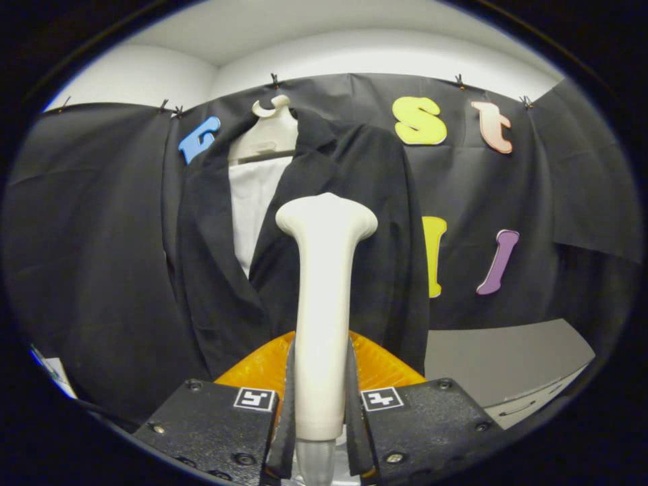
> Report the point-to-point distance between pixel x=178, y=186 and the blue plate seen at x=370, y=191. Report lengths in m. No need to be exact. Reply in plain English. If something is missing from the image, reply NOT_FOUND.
NOT_FOUND
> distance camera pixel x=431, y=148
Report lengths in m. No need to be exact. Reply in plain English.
It's about 0.60 m away.
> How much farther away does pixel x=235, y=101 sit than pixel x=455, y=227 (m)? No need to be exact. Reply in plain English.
It's 0.12 m farther away.
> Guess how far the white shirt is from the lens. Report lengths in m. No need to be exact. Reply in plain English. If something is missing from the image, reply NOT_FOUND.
Looks like 0.30 m.
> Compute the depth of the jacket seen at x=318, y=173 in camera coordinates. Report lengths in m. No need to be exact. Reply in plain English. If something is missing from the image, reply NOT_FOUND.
0.26 m.
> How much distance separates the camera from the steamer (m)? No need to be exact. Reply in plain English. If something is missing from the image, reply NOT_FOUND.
Around 0.12 m.
